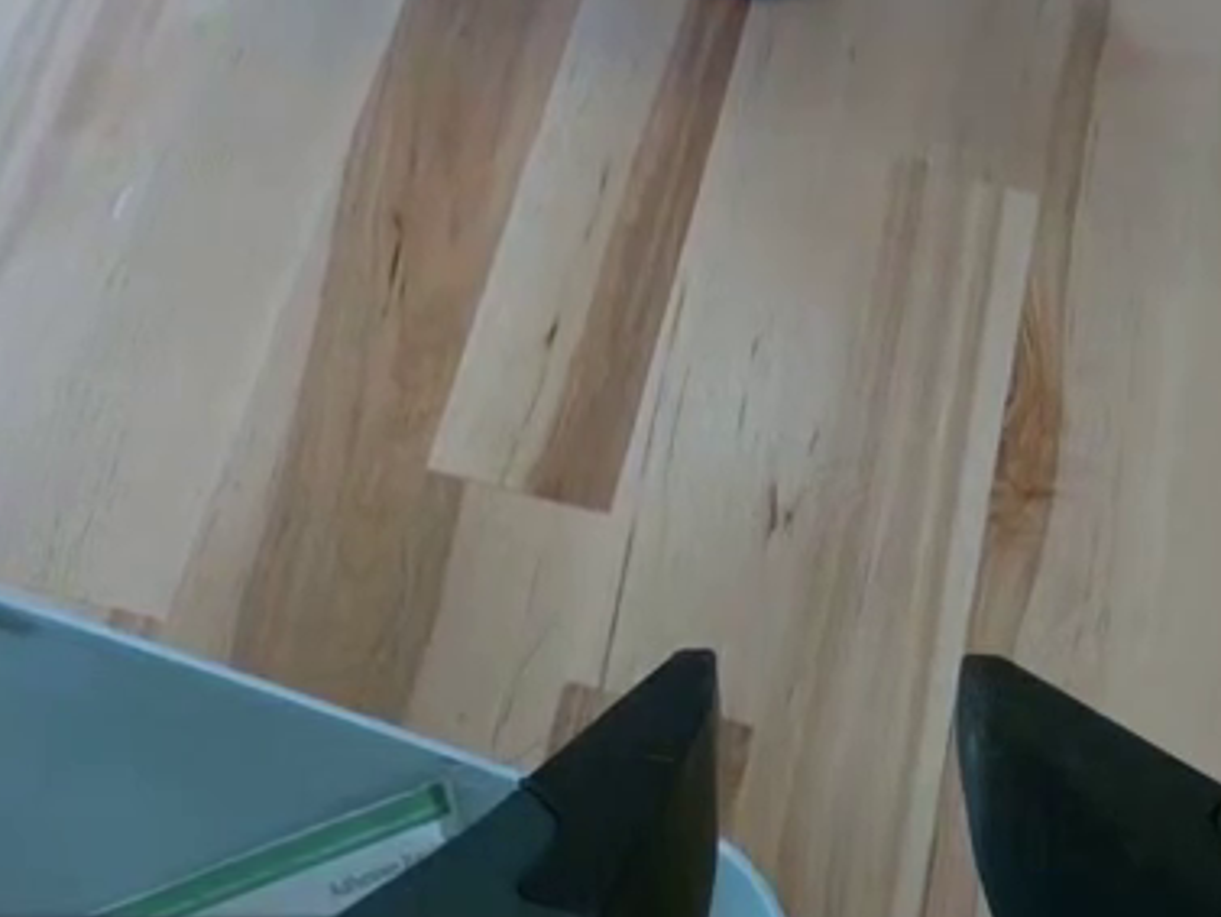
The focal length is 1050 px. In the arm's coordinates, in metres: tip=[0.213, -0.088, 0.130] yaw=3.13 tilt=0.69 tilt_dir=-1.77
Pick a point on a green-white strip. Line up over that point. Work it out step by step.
Green-white strip: at (416, 808)
Where the gripper would land: (716, 801)
Error right in the image ≈ -0.064 m
Error up in the image ≈ -0.003 m
Image right, in the arm's axes = (cos(yaw), sin(yaw)) = (cos(3.13), sin(3.13)) = (-1.000, 0.012)
Image up, in the arm's axes = (-sin(yaw), cos(yaw)) = (-0.012, -1.000)
Move = error right * image right + error up * image up = -0.064 * (-1.000, 0.012) + (-0.003) * (-0.012, -1.000) = (0.064, 0.002) m
New position = tip + move = (0.213, -0.088) + (0.064, 0.002) = (0.277, -0.086) m
Length of the move = sqrt(0.064^2 + 0.002^2) = 0.064 m
Lined up before the move (within 0.02 m)? 0.064 >= 0.02, so no
